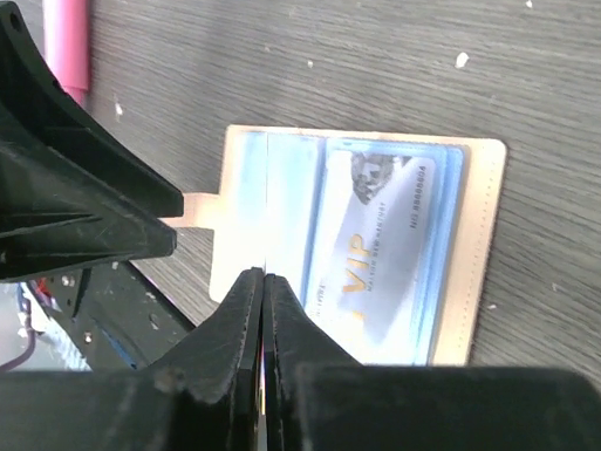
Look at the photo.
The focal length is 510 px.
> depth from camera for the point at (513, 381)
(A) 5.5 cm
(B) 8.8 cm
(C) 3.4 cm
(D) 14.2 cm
C
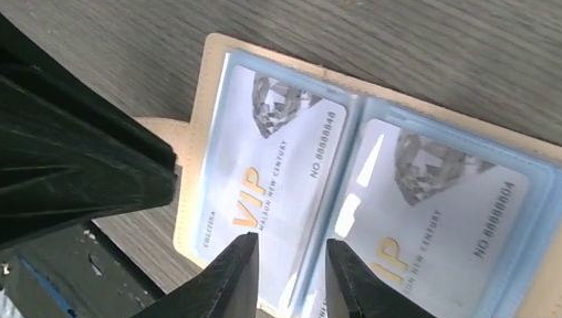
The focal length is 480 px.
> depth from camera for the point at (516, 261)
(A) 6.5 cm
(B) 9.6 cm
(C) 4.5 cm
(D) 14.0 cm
D
